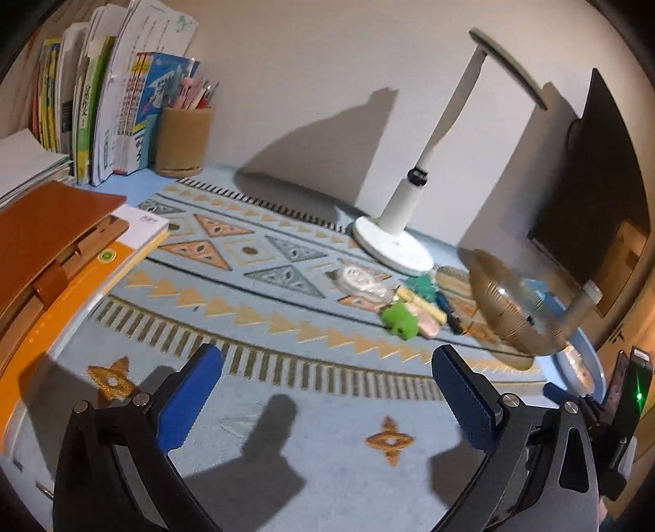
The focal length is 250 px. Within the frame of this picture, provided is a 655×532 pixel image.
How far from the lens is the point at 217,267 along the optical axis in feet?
0.77

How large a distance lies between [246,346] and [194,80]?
0.39 metres

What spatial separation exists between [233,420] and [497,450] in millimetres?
143

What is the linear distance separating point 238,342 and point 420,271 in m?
0.30

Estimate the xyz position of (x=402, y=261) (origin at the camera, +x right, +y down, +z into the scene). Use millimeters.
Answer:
(116, -7, 377)

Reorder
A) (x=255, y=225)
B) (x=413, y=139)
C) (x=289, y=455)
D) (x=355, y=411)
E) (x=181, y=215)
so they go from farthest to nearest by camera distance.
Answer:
(x=413, y=139) > (x=255, y=225) > (x=181, y=215) > (x=355, y=411) > (x=289, y=455)

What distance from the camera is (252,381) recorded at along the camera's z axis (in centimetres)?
15.7

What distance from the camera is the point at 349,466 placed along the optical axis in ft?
0.42

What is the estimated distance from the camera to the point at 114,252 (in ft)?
0.54

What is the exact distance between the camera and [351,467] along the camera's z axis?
0.419ft

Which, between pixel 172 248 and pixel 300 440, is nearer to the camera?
pixel 300 440

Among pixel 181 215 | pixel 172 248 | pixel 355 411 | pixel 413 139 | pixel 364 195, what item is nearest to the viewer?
pixel 355 411

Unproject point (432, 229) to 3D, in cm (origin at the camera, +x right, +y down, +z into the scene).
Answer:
(23.6, -8.3, 53.0)

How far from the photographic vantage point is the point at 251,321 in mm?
199

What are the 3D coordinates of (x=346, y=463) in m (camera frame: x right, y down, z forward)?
(0.013, 0.130, 0.129)

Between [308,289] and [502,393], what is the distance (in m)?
0.28

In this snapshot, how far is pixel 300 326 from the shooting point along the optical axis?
21.7cm

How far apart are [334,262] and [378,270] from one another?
0.232ft

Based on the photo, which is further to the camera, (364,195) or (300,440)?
(364,195)

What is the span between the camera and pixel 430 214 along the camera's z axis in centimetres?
50.9

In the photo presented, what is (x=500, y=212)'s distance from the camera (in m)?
0.50

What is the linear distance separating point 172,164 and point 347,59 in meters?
0.35

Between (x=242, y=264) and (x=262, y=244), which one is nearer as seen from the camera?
(x=242, y=264)
